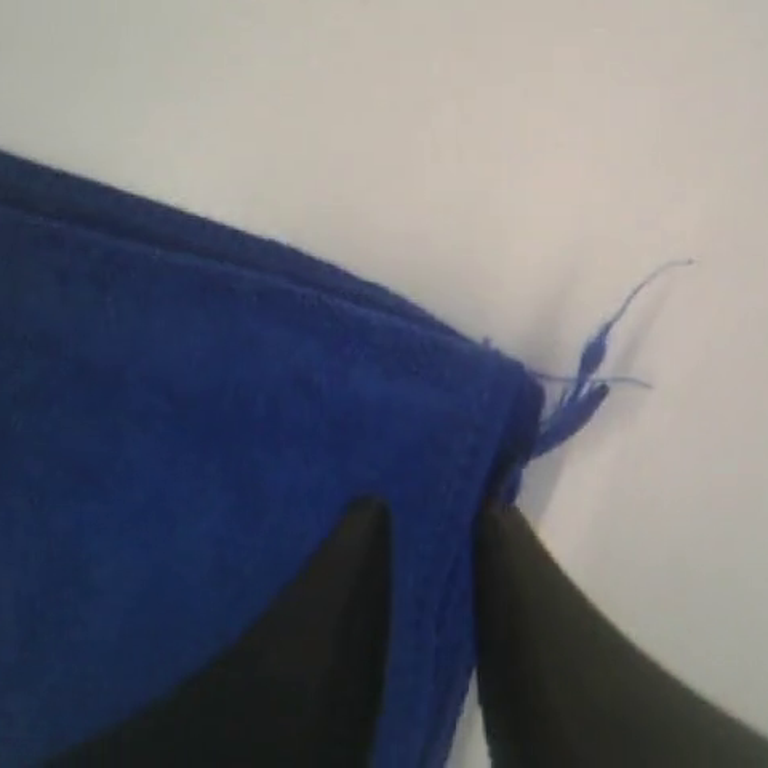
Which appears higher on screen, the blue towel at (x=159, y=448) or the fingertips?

the blue towel at (x=159, y=448)

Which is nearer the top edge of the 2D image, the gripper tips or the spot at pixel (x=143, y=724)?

the gripper tips

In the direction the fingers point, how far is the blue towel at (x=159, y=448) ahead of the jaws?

5.7 cm

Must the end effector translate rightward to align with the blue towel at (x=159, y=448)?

no

